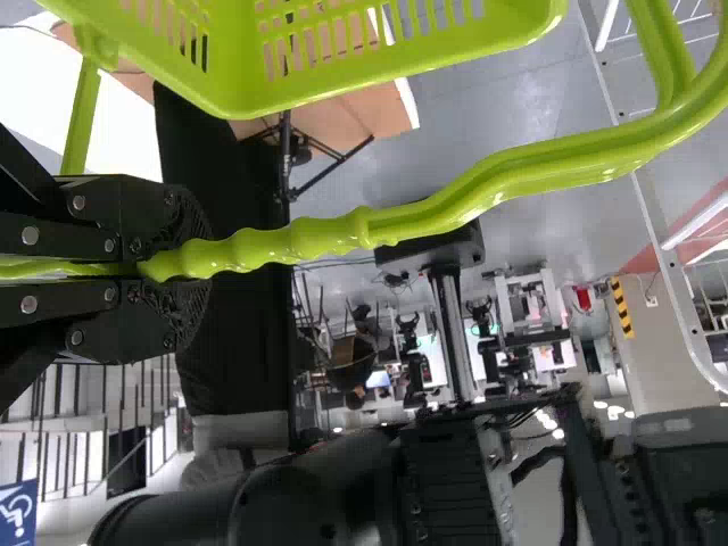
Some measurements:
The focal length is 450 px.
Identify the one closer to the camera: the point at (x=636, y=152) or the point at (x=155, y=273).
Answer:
the point at (x=636, y=152)
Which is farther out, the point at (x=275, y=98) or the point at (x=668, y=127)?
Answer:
the point at (x=275, y=98)
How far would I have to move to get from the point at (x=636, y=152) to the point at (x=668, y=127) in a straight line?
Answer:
0.4 inches
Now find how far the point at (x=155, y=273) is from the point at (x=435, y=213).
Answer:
3.6 inches
